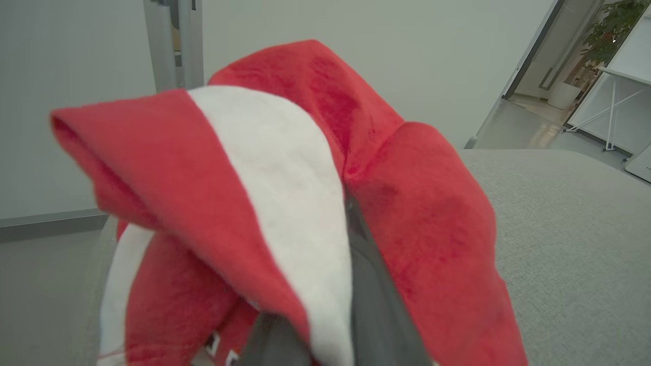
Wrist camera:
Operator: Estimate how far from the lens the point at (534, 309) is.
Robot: Around 157 millimeters.
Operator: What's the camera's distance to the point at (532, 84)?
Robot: Around 3248 millimeters.
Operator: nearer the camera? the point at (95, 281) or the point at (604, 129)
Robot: The point at (95, 281).
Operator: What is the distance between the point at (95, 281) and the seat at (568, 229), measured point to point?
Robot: Around 405 millimeters.
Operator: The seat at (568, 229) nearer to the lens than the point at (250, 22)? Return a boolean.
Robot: True
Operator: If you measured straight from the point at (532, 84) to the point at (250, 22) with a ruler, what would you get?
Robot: Around 4184 millimeters.
